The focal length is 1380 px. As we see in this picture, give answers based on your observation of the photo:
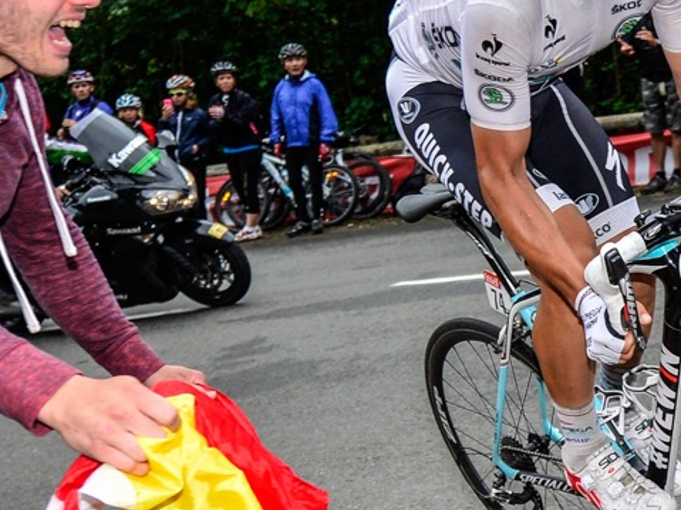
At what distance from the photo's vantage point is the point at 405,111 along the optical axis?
453 centimetres

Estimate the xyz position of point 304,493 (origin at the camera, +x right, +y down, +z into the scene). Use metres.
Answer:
(-0.07, 0.46, 2.64)

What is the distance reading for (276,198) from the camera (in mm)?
16231

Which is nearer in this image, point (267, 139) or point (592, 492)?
point (592, 492)

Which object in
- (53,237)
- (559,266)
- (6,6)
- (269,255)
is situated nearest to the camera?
(6,6)

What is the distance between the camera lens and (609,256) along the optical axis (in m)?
3.29

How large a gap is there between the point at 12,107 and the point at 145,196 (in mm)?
7696

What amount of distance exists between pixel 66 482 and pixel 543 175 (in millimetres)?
2327

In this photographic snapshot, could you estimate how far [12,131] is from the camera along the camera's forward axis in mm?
2725

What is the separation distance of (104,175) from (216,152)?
6028mm

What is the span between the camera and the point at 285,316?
9.84 m

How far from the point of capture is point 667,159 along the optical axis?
15.1 meters

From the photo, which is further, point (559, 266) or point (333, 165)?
point (333, 165)

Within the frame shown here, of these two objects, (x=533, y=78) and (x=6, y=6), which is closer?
(x=6, y=6)

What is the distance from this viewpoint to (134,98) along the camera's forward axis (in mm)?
15247

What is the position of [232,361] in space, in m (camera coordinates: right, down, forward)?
(-0.67, 0.66, 8.54)

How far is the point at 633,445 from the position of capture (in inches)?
159

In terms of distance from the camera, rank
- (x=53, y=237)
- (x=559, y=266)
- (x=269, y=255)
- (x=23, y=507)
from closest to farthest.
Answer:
(x=53, y=237) → (x=559, y=266) → (x=23, y=507) → (x=269, y=255)

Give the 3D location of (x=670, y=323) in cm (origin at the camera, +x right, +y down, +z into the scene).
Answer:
(91, 19, 378)

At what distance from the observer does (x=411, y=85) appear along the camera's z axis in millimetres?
4517

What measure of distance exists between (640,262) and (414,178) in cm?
139

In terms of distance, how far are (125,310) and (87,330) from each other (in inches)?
330

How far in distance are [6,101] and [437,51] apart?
190cm
